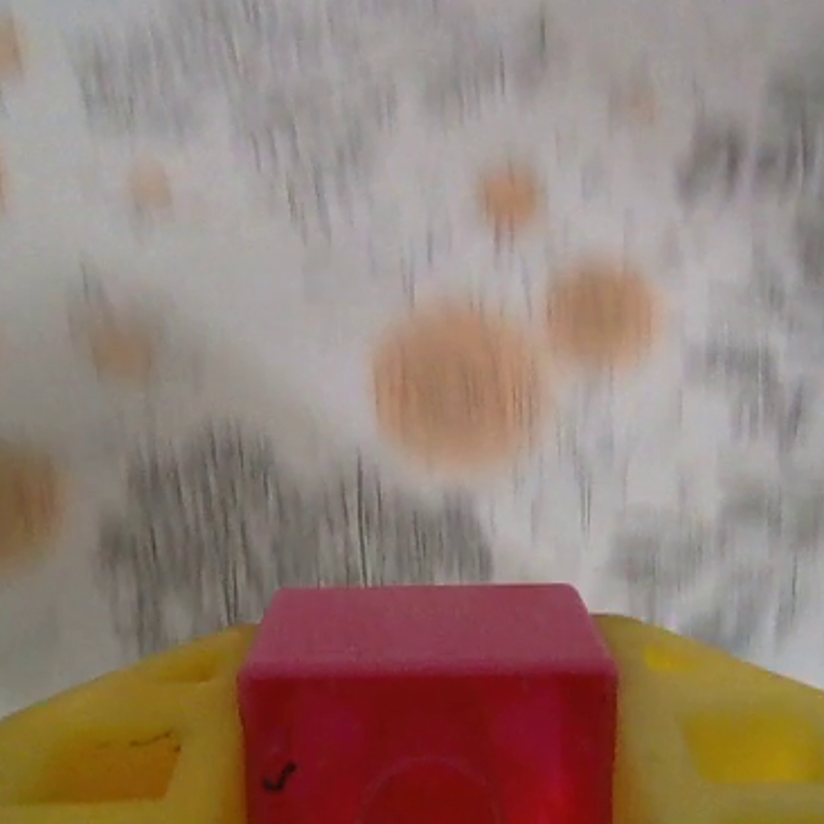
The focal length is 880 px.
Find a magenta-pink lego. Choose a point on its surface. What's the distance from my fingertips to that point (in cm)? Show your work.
Where the fingertips would meet: at (432, 669), depth ≈ 9.4 cm
Magenta-pink lego: at (431, 719), depth ≈ 7.2 cm
Ahead = object depth - fingertip depth = 7.2 - 9.4 = -2.2 cm
Right of the fingertips ≈ 0.0 cm
Down from the fingertips ≈ -0.4 cm
Total distance = √(ahead² + right² + down²) = √((-2.2)² + 0.0² + (-0.4)²) = 2.2 cm
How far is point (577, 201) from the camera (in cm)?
23.0
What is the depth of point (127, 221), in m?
0.211
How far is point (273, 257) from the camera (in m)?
0.214
